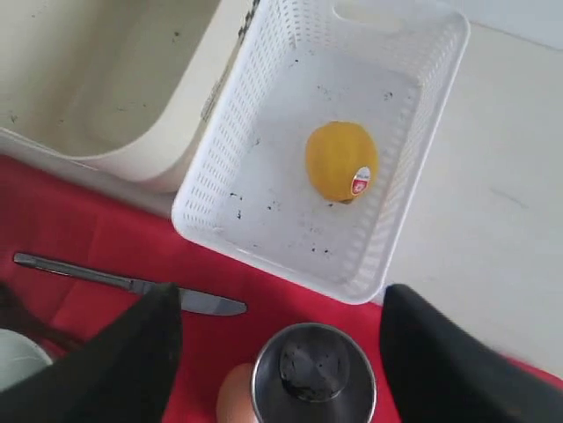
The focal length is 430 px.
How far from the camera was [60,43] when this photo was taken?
38.0 cm

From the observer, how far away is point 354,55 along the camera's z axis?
39.0 cm

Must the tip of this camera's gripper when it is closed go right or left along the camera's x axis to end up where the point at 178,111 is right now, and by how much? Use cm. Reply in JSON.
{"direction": "left", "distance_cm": 6.1}

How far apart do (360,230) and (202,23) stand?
24.4 centimetres

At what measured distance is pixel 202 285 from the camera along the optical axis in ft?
1.198

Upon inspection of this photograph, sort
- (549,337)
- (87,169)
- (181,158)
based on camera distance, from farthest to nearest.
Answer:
(87,169) → (549,337) → (181,158)

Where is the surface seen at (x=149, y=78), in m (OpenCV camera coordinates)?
(-0.122, -0.108, 0.410)

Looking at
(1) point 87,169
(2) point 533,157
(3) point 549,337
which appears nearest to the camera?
(3) point 549,337

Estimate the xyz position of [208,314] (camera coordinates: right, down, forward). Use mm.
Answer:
(-60, 100, 361)

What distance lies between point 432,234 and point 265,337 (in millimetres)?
162

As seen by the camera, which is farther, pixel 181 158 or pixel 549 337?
pixel 549 337

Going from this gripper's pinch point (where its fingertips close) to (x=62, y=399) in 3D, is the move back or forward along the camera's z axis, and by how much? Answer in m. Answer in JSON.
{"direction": "back", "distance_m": 0.055}

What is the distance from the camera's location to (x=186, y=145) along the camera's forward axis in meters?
0.302

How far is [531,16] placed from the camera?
0.357 metres

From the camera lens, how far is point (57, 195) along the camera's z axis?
38.7cm

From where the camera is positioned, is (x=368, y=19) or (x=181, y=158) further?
(x=368, y=19)

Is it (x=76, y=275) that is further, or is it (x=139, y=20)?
(x=139, y=20)

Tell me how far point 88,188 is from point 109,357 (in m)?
0.346

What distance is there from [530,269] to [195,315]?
273 millimetres

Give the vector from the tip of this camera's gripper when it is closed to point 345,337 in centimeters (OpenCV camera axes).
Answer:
(4.1, 5.7, 15.1)

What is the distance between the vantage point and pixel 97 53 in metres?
0.415

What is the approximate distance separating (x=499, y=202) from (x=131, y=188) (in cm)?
31.6

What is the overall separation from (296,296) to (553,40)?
0.307 metres

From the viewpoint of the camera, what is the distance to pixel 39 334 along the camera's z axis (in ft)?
1.209

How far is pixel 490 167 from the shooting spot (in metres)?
0.367

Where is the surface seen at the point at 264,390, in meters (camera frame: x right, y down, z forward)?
(-0.011, 0.133, 0.296)

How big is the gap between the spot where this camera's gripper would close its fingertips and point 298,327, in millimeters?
164
